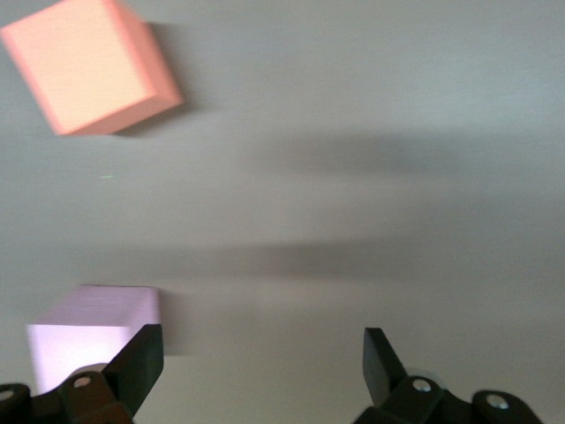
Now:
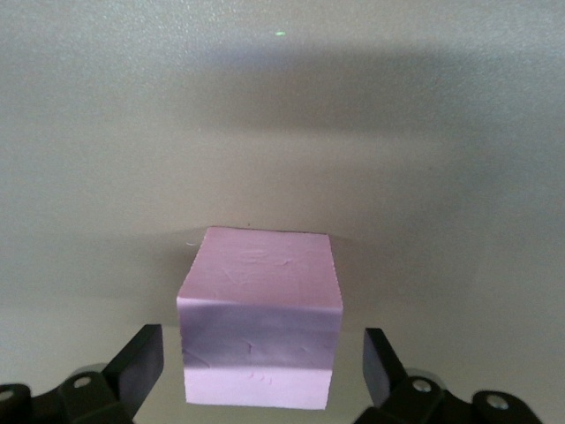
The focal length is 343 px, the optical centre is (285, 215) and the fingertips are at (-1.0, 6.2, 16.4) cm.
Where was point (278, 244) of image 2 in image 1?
[115, 294]
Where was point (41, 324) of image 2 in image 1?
out of view
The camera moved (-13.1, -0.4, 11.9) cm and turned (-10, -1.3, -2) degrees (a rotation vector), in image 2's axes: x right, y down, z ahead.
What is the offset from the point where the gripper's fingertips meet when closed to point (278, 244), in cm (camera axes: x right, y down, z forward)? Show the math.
In image 1: (115, 294)
Lens distortion: small
Corrected for the turn = (115, 294) rotated by (10, 1.3, 2) degrees = (127, 227)
Shift in x = 127 - 278 = -151 px
Pixels from centre = 127 - 285 = -158 px
Depth = (focal length * move right - pixels from centre * move ahead) / shift = (343 * (-13.1) - (-158) * 11.9) / (-151) = (-4493.3 - (-1880.2)) / (-151) = -2613.1 / (-151) = 17.3 cm
Right of the camera = (x - centre x) * depth / focal length = (278 - 285) * 17.3 / 343 = -0.4 cm
Down from the camera = (y - centre y) * depth / focal length = (244 - 215) * 17.3 / 343 = 1.5 cm
Offset = (right, down, depth) - fingertips = (-0.4, 1.5, 17.3) - (-1.0, 6.2, 16.4) = (0.6, -4.7, 0.9) cm
Between the fingers? no
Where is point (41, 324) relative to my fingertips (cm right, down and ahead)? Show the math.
In image 1: out of view, so can't triangulate
Depth by eye ≈ 20.9 cm
Right of the camera = (x - centre x) * depth / focal length = (41 - 285) * 20.9 / 343 = -14.9 cm
Down from the camera = (y - centre y) * depth / focal length = (324 - 215) * 20.9 / 343 = 6.6 cm
Offset = (right, down, depth) - fingertips = (-14.9, 6.6, 20.9) - (-1.0, 6.2, 16.4) = (-13.9, 0.4, 4.5) cm
Between the fingers? no
